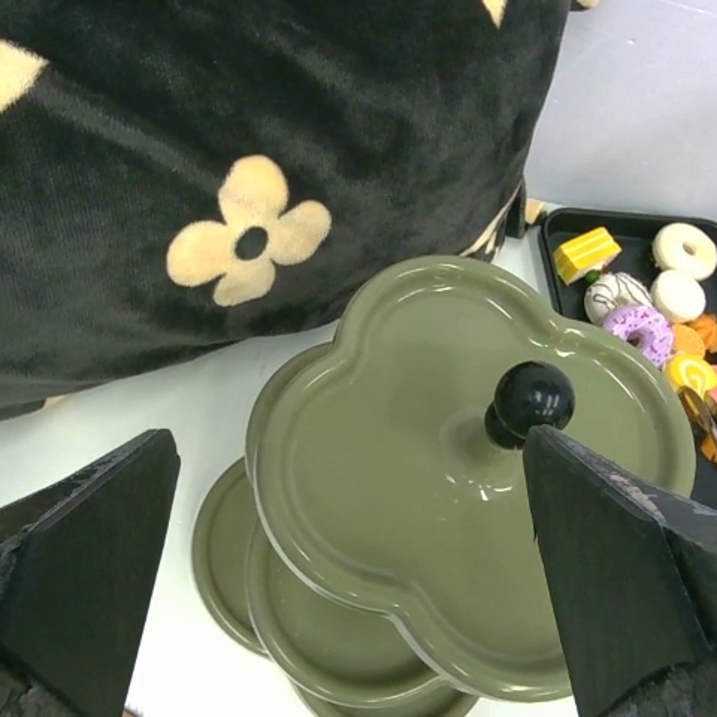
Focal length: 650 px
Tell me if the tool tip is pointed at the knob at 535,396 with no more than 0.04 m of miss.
No
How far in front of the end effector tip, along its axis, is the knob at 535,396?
It's 6 cm.
